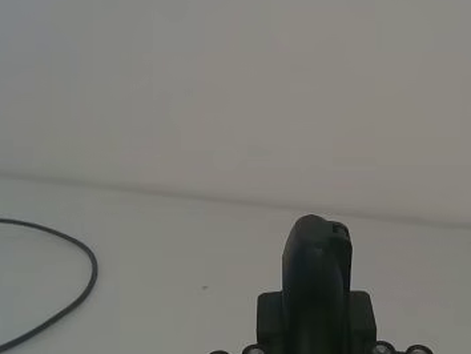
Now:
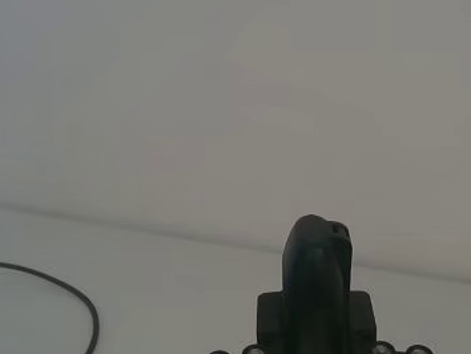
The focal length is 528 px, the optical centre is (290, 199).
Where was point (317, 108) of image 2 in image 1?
[288, 68]
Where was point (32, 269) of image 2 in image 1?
[35, 225]
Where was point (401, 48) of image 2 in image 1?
[360, 9]
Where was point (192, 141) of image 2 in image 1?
[176, 104]
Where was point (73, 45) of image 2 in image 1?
[64, 19]
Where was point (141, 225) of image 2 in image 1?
[134, 185]
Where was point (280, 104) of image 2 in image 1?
[254, 66]
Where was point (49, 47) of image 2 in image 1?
[42, 21]
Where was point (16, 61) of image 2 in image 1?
[12, 36]
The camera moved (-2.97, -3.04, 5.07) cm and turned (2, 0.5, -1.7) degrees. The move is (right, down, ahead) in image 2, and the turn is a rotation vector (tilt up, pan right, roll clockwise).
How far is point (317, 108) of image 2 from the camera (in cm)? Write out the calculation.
Same point in image 1: (288, 68)
Lens distortion: small
Corrected for the turn = (288, 68) rotated by (-2, -0.5, 1.7) degrees = (287, 87)
Disparity in x = 287 - 317 = -30 px
Pixels from centre = 287 - 290 = -3 px
Depth = (focal length · move right - pixels from centre · move ahead) / disparity = (528 · (-2.97) - (-3) · 5.07) / (-30) = (-1568.16 - (-15.21)) / (-30) = -1552.95 / (-30) = 51.8 cm
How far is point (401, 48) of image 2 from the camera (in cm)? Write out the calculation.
Same point in image 1: (360, 9)
Lens distortion: small
Corrected for the turn = (360, 9) rotated by (-2, -0.5, 1.7) degrees = (360, 32)
Disparity in x = 360 - 401 = -41 px
Pixels from centre = 360 - 290 = 70 px
Depth = (focal length · move right - pixels from centre · move ahead) / disparity = (528 · (-2.97) - 70 · 5.07) / (-41) = (-1568.16 - 354.9) / (-41) = -1923.06 / (-41) = 46.9 cm
